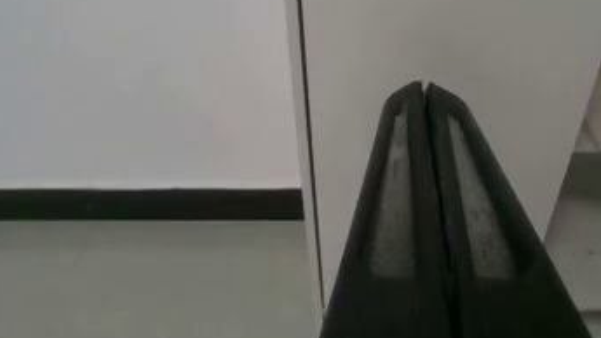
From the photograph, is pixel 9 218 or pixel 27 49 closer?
pixel 27 49

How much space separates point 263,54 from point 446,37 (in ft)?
1.333

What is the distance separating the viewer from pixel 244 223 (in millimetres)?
1038

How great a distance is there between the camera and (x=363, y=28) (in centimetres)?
44.8

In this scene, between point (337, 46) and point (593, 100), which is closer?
point (337, 46)

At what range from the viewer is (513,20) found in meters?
0.437

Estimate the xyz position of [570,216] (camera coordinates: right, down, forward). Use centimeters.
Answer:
(40.5, 7.3, 82.5)

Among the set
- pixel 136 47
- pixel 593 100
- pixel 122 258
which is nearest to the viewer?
pixel 593 100

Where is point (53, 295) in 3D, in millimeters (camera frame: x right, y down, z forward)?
(-387, 198, 985)

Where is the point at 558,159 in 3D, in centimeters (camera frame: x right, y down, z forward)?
(25.4, -0.9, 53.9)

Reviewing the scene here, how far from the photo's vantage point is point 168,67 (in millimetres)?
845

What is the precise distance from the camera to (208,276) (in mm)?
979

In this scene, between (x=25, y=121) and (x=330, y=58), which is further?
(x=25, y=121)

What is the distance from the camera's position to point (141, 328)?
0.933m

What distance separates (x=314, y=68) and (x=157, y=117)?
1.617 ft

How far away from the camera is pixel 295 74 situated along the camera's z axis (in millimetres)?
471

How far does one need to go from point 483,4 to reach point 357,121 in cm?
15.1

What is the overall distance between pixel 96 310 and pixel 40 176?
9.57 inches

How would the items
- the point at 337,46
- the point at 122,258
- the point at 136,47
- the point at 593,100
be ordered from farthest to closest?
the point at 122,258 > the point at 136,47 > the point at 593,100 > the point at 337,46

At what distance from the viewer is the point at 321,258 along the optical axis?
0.650m

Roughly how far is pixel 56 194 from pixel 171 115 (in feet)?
0.897

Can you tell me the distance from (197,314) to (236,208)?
18.5 centimetres

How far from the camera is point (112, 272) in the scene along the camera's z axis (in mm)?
999
